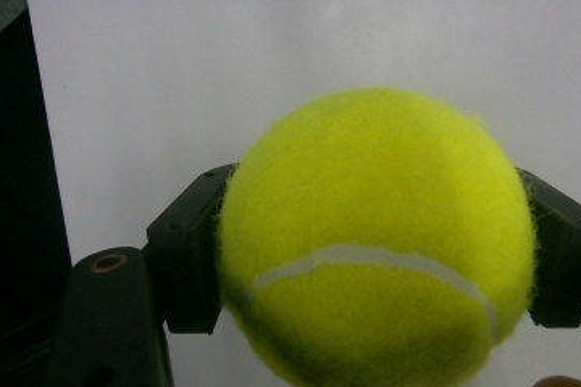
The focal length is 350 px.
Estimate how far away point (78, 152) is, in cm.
15.2
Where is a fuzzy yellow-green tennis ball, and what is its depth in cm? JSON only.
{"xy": [376, 233], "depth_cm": 6.1}
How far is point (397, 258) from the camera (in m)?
0.061
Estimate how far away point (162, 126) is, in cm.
14.8
